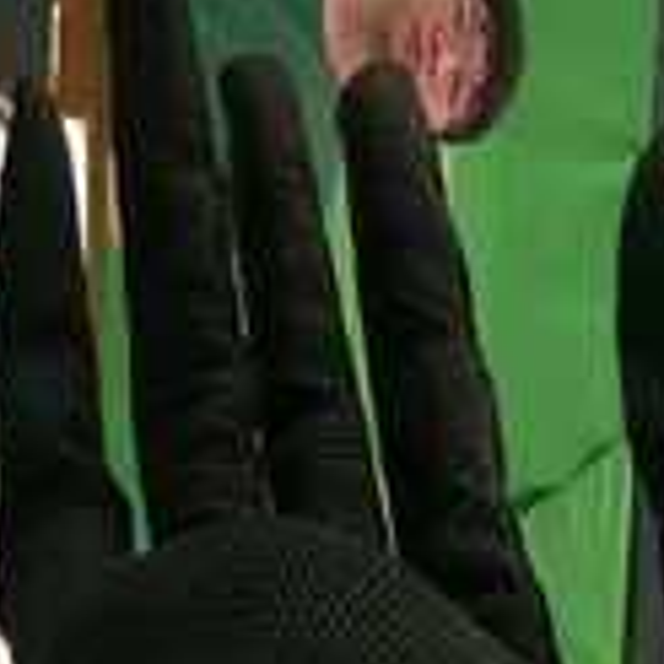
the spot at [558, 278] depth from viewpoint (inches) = 59.0
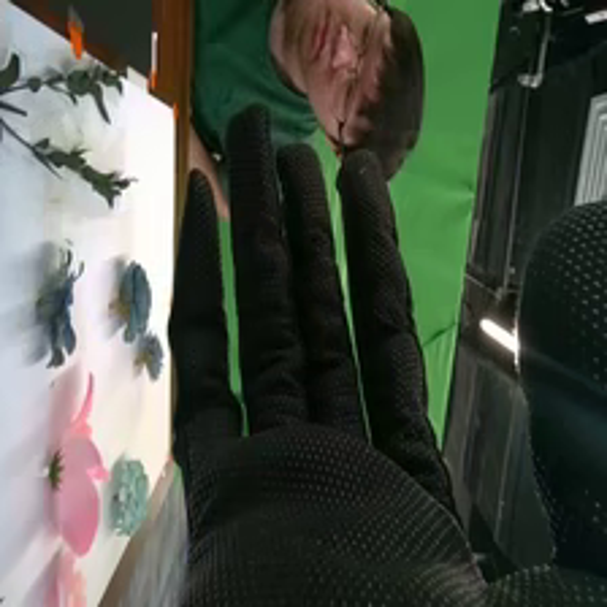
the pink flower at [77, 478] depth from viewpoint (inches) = 8.9
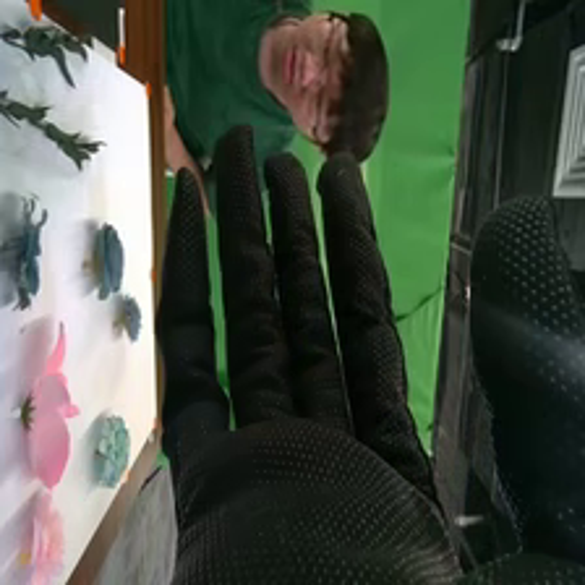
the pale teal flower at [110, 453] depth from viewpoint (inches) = 12.6
